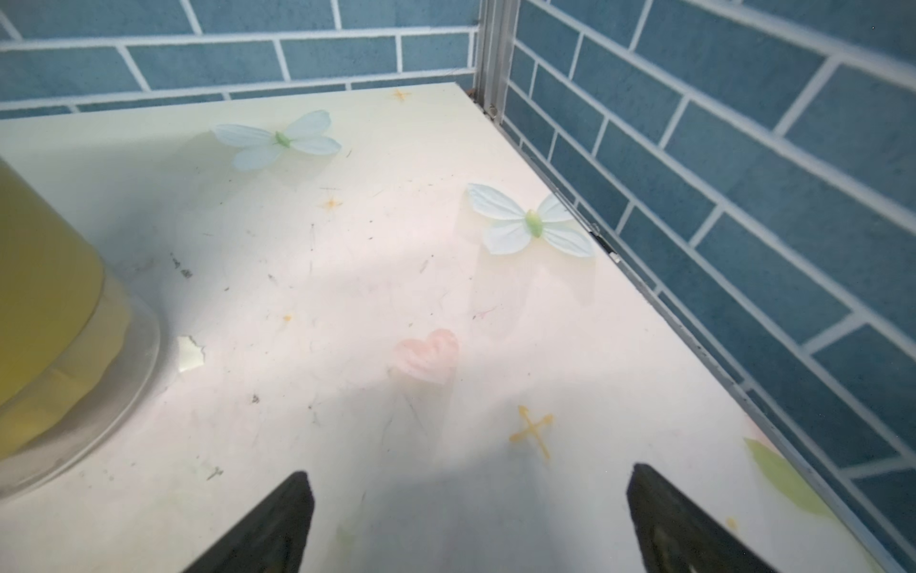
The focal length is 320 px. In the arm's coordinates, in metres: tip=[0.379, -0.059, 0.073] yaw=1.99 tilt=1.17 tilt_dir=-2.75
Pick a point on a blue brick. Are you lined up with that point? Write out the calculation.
Blue brick: pixel (752, 70)
Going straight down, the gripper lands at: (451, 516)
Error right in the image ≈ 0.166 m
Error up in the image ≈ 0.196 m
Image right, in the arm's axes = (cos(yaw), sin(yaw)) = (cos(1.99), sin(1.99)) = (-0.407, 0.913)
Image up, in the arm's axes = (-sin(yaw), cos(yaw)) = (-0.913, -0.407)
Move = error right × image right + error up × image up = 0.166 × (-0.407, 0.913) + 0.196 × (-0.913, -0.407) = (-0.247, 0.072) m
Target = tip + move = (0.379, -0.059) + (-0.247, 0.072) = (0.132, 0.013) m
Distance to move = √((-0.247)² + 0.072²) = 0.257 m
Lined up (within 0.02 m)? 0.257 ≥ 0.02, so no
